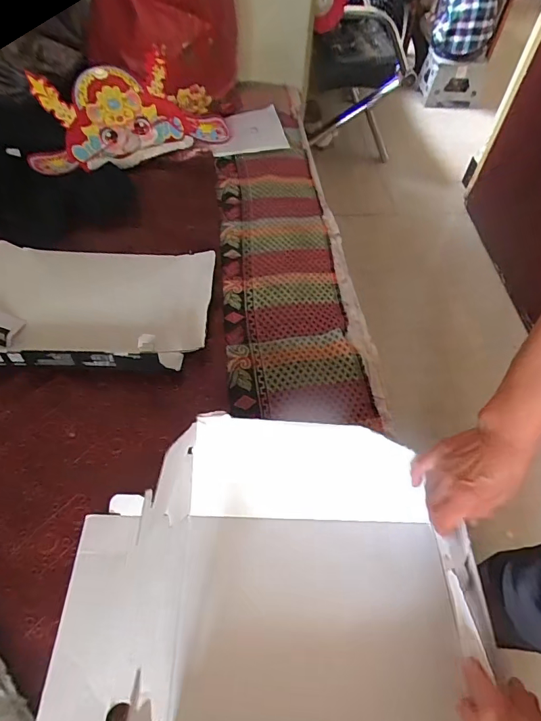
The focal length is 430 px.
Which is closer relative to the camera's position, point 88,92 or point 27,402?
point 27,402

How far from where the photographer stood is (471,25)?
209.5 cm

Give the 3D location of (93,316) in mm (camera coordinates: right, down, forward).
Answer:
(-279, -69, 684)

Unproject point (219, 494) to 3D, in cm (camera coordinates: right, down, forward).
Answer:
(-6.1, 15.9, 51.5)

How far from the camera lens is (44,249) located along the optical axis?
0.763 meters

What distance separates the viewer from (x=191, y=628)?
1.474 feet

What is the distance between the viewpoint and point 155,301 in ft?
2.269

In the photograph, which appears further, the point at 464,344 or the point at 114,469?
the point at 464,344

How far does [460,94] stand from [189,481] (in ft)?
8.680

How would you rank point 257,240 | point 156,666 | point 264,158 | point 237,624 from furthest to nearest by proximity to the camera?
point 264,158 > point 257,240 > point 237,624 > point 156,666

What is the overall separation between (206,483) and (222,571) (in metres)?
0.098

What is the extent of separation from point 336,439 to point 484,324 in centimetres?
116.2

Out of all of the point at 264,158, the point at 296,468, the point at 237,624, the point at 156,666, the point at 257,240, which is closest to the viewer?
the point at 156,666

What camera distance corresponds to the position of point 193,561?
48.8 centimetres

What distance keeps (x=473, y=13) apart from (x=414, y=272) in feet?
4.777

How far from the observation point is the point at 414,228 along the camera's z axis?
1.785m

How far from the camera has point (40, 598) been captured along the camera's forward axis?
1.542 ft

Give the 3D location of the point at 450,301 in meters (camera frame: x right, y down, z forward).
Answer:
(0.640, -0.210, 1.539)

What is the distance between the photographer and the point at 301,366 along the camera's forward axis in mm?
676

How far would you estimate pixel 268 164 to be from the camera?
0.988 metres

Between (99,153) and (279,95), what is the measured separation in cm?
53.0

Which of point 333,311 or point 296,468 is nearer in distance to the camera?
point 296,468

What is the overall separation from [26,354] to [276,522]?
0.410 m
